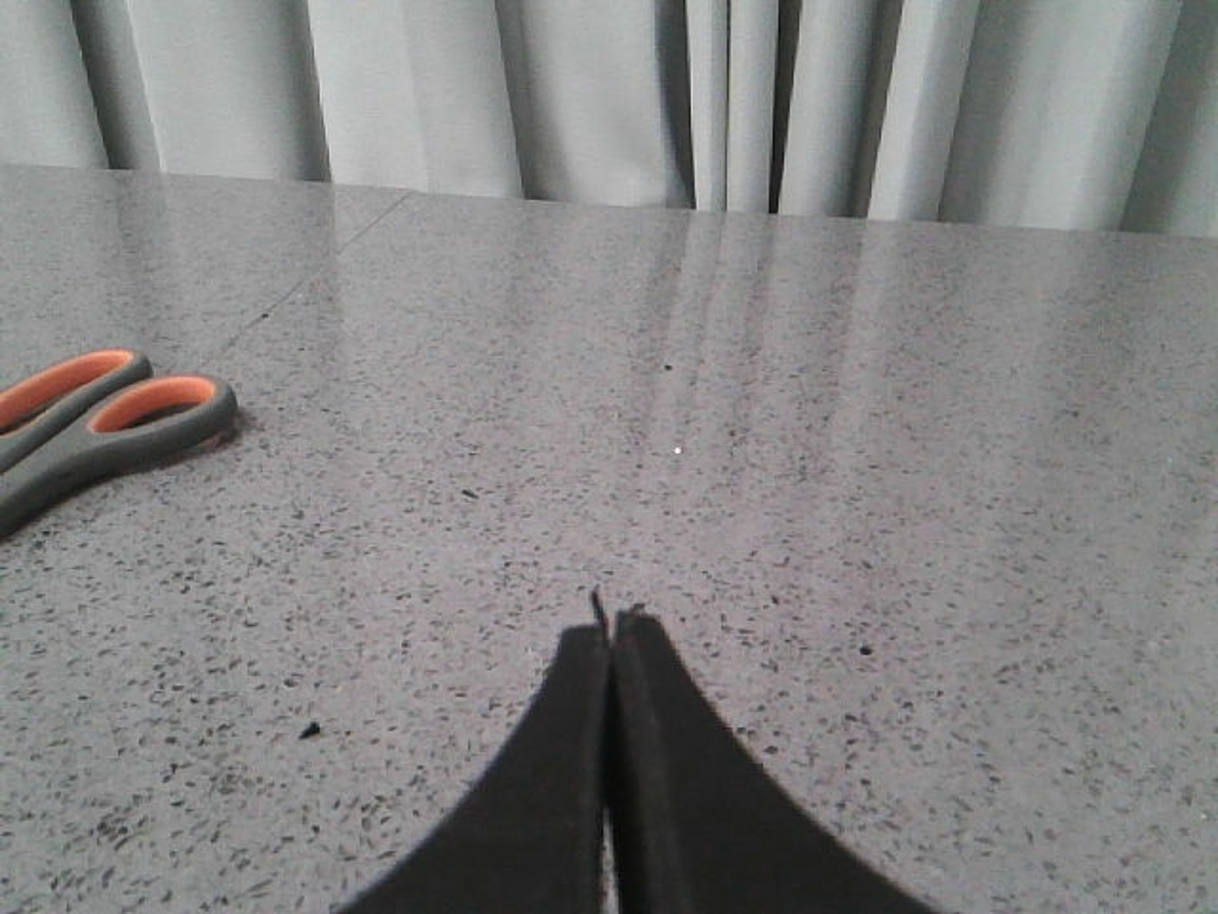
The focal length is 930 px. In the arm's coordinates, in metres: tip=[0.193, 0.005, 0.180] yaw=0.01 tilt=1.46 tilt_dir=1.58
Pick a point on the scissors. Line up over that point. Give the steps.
Scissors: pixel (86, 419)
Where the gripper would land: below the picture
Gap right in the picture ≈ -0.166 m
Gap up in the picture ≈ 0.181 m
Picture right, in the arm's axes = (cos(yaw), sin(yaw)) = (cos(0.01), sin(0.01)) = (1.000, 0.010)
Picture up, in the arm's axes = (-sin(yaw), cos(yaw)) = (-0.010, 1.000)
Move = gap right × picture right + gap up × picture up = -0.166 × (1.000, 0.010) + 0.181 × (-0.010, 1.000) = (-0.168, 0.179) m
Goal = tip + move = (0.193, 0.005) + (-0.168, 0.179) = (0.025, 0.184) m
Length of the move = √((-0.168)² + 0.179²) = 0.245 m
Lined up before moving (within 0.02 m)? 0.245 ≥ 0.02, so no
